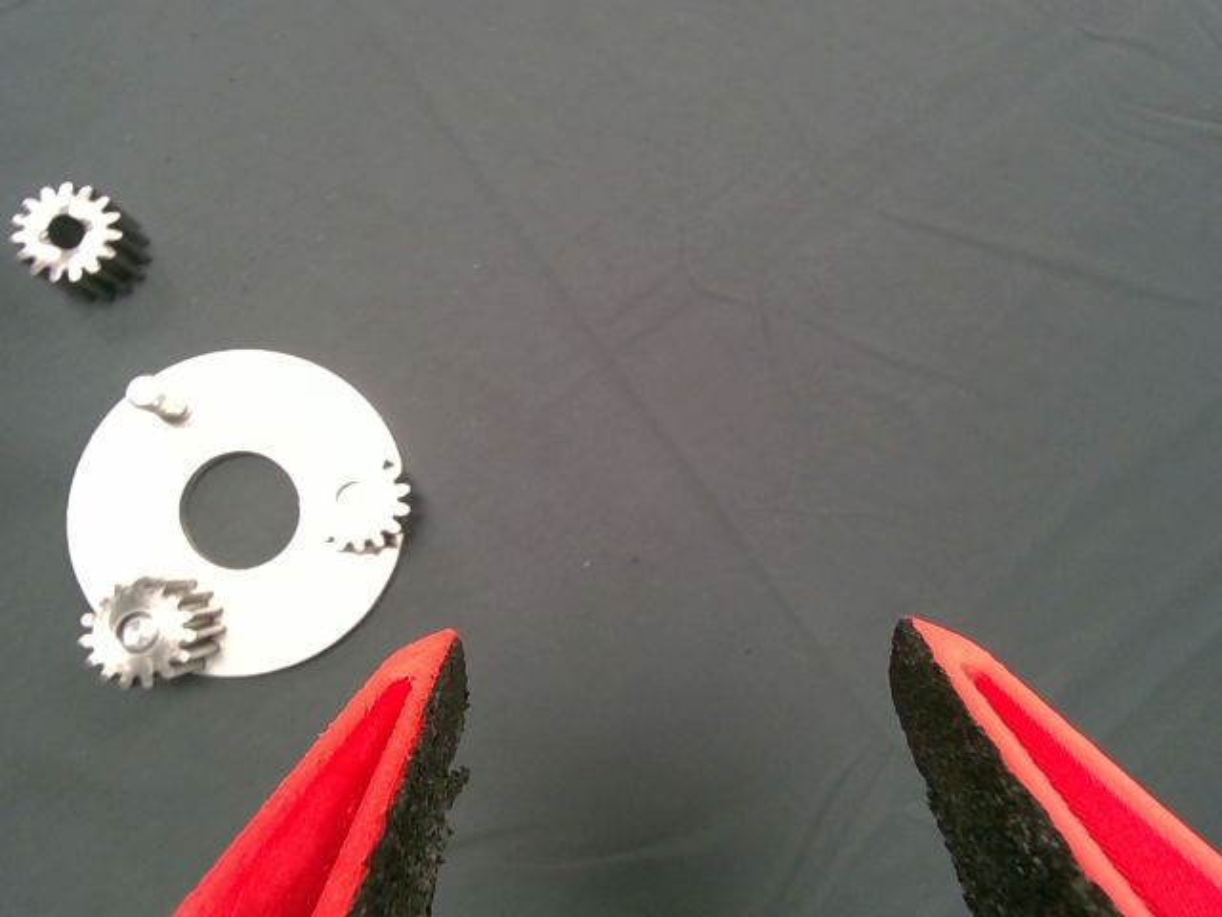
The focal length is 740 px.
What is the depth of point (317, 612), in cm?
30.7
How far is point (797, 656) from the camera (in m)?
0.34
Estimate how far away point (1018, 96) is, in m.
0.38
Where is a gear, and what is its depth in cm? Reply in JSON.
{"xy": [155, 629], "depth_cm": 27.6}
